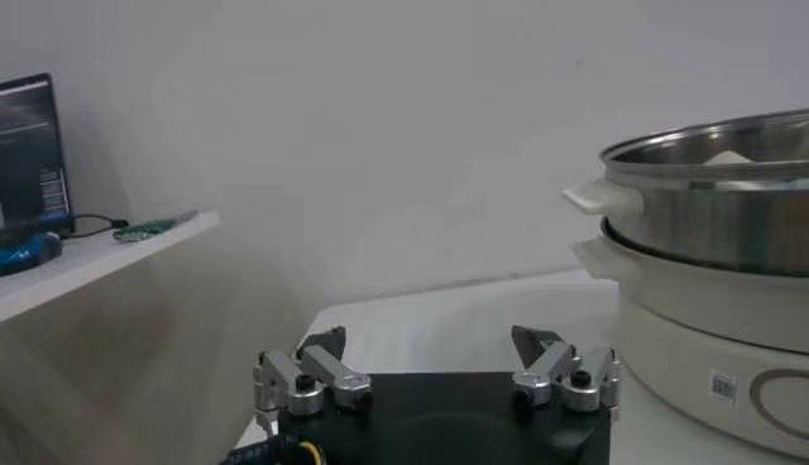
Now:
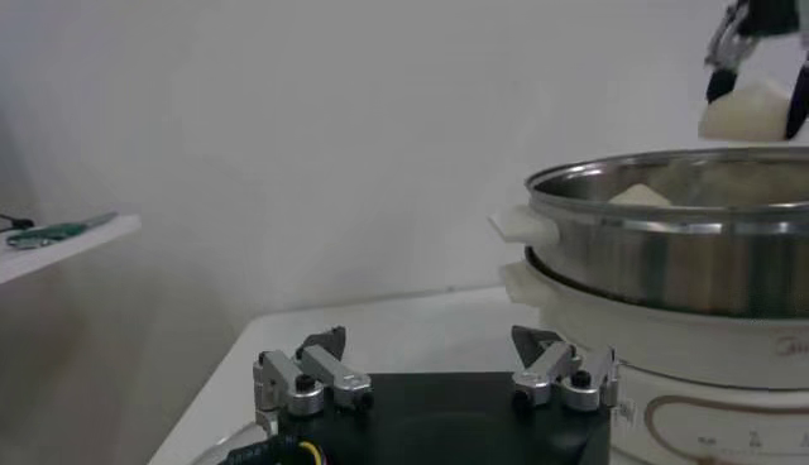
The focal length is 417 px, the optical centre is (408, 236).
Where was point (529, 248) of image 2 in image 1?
[605, 222]
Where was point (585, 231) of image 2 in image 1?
[672, 198]
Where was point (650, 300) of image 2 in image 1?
[751, 265]
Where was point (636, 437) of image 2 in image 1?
[744, 418]
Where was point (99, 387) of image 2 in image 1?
[189, 371]
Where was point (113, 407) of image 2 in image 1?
[201, 390]
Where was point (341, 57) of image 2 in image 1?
[402, 47]
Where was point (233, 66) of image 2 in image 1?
[299, 65]
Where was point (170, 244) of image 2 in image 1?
[247, 238]
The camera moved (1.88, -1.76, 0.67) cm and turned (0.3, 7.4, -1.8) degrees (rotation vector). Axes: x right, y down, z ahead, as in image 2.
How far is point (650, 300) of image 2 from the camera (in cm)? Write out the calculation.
Match in image 1: (751, 265)
Lens distortion: small
Corrected for the turn = (751, 265) rotated by (-0.3, -7.4, 1.8) degrees = (668, 274)
Parallax in y = 274 - 300 = -26 px
Pixels from centre = 274 - 236 = 38 px
Depth = (focal length × move down - pixels from centre × move ahead) / parallax = (417 × (-1.76) - 38 × 0.67) / (-26) = (-733.92 - 25.46) / (-26) = -759.38 / (-26) = 29.2 cm
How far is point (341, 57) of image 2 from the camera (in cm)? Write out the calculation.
Match in image 1: (402, 47)
Lens distortion: small
Corrected for the turn = (402, 47) rotated by (-0.3, -7.4, 1.8) degrees = (354, 47)
Parallax in x = 354 - 341 = 13 px
Pixels from centre = 354 - 408 = -54 px
Depth = (focal length × move right - pixels from centre × move ahead) / parallax = (417 × 1.88 - (-54) × 0.67) / 13 = (783.96 - (-36.18)) / 13 = 820.14 / 13 = 63.1 cm
